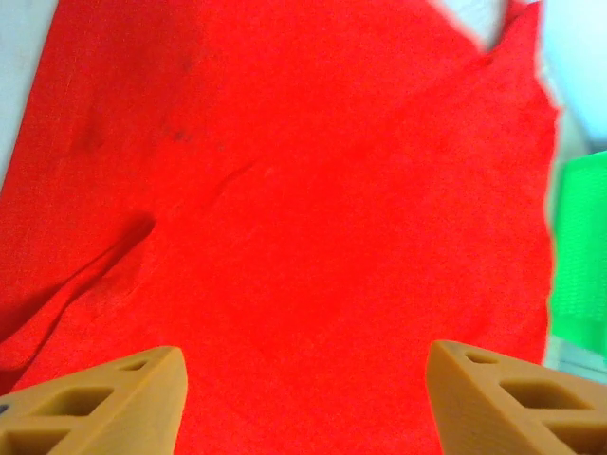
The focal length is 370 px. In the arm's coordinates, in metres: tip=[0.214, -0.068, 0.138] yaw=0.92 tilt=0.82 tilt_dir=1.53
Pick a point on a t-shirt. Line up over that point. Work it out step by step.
T-shirt: pixel (285, 190)
Going straight down, the gripper lands at: (140, 287)
Gap right in the image: about 0.094 m
Gap up in the image: about 0.054 m
Image right, in the arm's axes = (cos(yaw), sin(yaw)) = (cos(0.92), sin(0.92)) = (0.606, 0.796)
Image up, in the arm's axes = (-sin(yaw), cos(yaw)) = (-0.796, 0.606)
Move = gap right * image right + gap up * image up = 0.094 * (0.606, 0.796) + 0.054 * (-0.796, 0.606) = (0.014, 0.108) m
Goal = tip + move = (0.214, -0.068) + (0.014, 0.108) = (0.228, 0.040) m
Distance to move = sqrt(0.014^2 + 0.108^2) = 0.109 m
Lined up already (within 0.02 m)? 0.109 >= 0.02, so no
